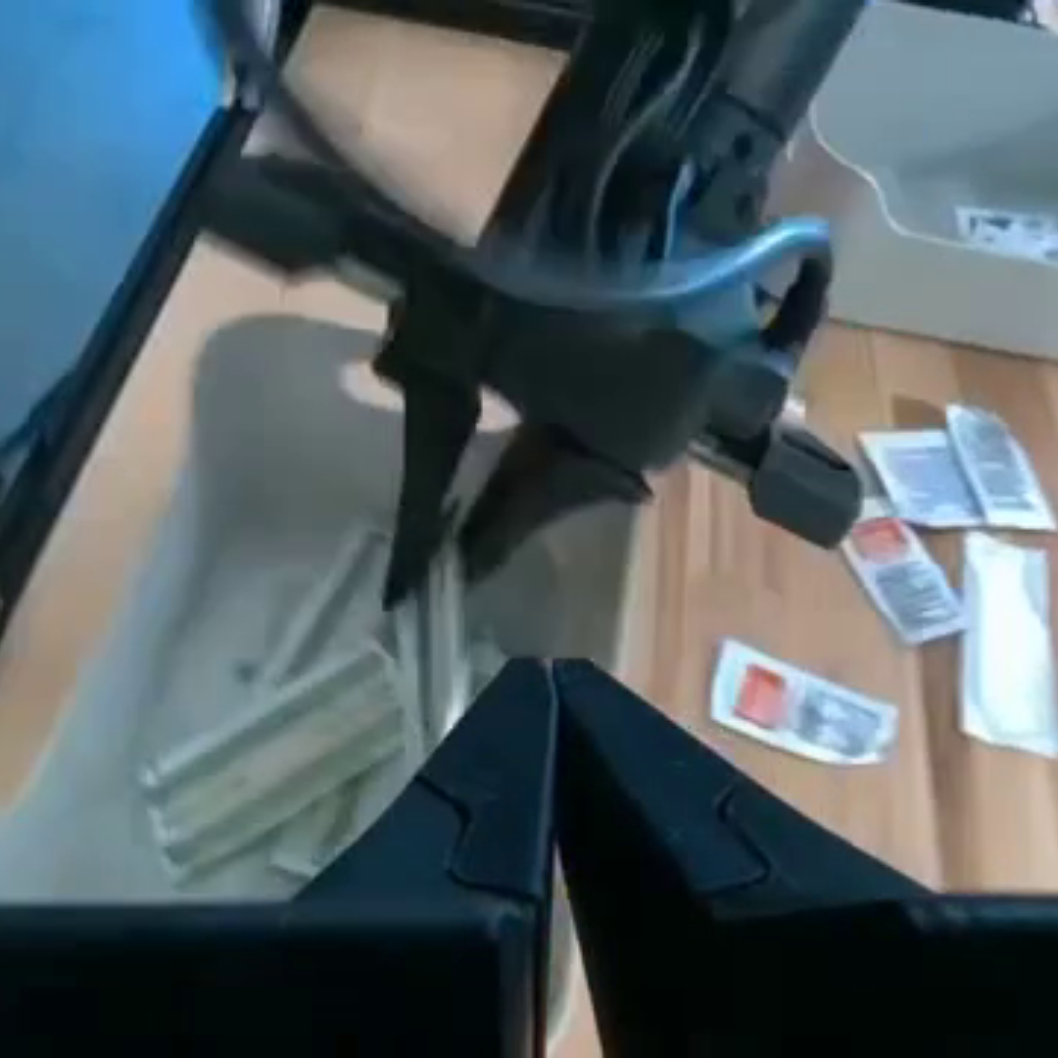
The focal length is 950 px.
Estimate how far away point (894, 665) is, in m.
0.344
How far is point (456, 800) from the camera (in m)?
0.070
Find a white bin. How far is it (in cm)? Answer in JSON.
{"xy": [977, 113], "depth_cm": 47.7}
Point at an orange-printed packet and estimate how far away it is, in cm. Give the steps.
Pixel: (783, 706)
Opposite edges: (716, 678), (884, 748)
Span in the image = sqrt((884 - 716)^2 + (748 - 678)^2) = 182 px
Real span ≈ 6.1 cm
Distance = focal length * real span / span in the image = 950 * 6.1 / 182 = 31.8 cm
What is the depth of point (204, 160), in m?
0.454
